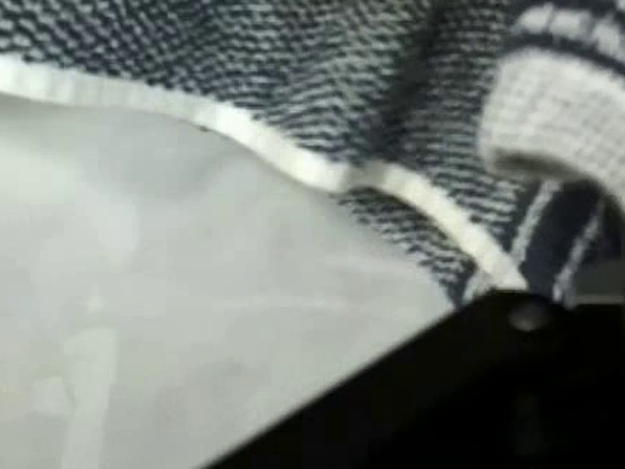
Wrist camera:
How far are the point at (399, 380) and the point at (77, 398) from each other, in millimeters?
Just about 216 millimeters.
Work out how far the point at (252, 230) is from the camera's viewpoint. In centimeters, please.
Its depth is about 30 centimeters.
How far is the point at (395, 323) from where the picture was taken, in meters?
0.33 meters or so.
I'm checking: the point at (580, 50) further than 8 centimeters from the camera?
Yes.
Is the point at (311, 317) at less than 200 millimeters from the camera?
No.
